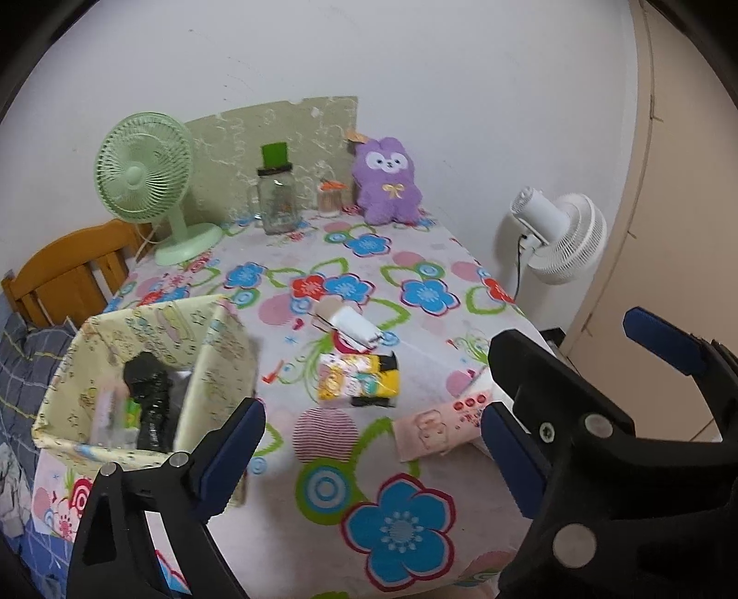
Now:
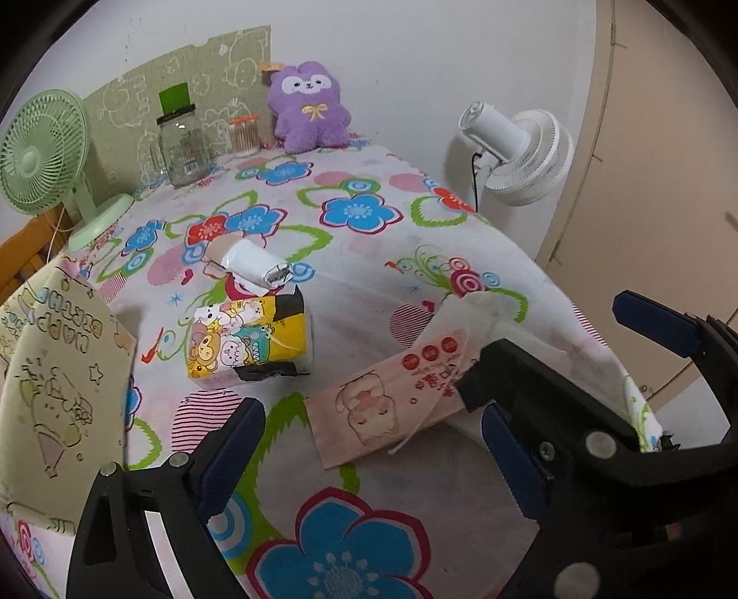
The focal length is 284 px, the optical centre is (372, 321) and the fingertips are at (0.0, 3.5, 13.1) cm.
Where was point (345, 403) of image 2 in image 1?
[418, 425]
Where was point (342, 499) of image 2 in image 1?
[408, 480]
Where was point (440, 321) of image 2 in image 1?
[477, 384]
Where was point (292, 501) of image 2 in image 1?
[377, 479]
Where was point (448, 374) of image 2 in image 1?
[478, 415]
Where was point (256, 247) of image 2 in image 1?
[358, 315]
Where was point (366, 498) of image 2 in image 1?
[423, 481]
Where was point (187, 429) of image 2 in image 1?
[306, 431]
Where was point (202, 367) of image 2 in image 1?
[330, 393]
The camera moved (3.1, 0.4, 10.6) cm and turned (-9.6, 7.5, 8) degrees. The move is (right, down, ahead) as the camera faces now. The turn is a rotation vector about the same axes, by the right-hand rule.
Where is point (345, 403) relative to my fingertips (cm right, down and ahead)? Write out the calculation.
Match in image 1: (418, 425)
Lens distortion: too large to triangulate
Depth: about 13.6 cm
Right of the camera = (x - centre x) * depth / focal length = (345 - 372) * 13.6 / 284 = -1.3 cm
Down from the camera = (y - centre y) * depth / focal length = (403 - 321) * 13.6 / 284 = 3.9 cm
From the fingertips = (right, down, depth) - fingertips = (-1.3, 3.9, 13.6) - (0.0, 3.5, 13.1) = (-1.3, 0.4, 0.5) cm
If I closed now, would that point be between the fingertips? yes
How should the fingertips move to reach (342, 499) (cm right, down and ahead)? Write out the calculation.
Match in image 1: (408, 480)
Lens distortion: significant, but it mostly cancels in the depth
With the camera's turn undone = (408, 480) rotated by (9.6, -7.5, -8) degrees = (386, 418)
Disparity in y = 418 - 499 = -81 px
Pixels from centre = 418 - 321 = 97 px
Depth = (focal length * move down - pixels from centre * move ahead) / disparity = (284 * 0.4 - 97 * 10.6) / (-81) = (113.6 - 1028.2) / (-81) = -914.6 / (-81) = 11.3 cm
Right of the camera: about -1.4 cm
Down from the camera: about 8.3 cm
From the fingertips = (right, down, depth) - fingertips = (-1.4, 8.3, 11.3) - (0.0, 3.5, 13.1) = (-1.4, 4.8, -1.8) cm
If I closed now, would that point be between the fingertips? no
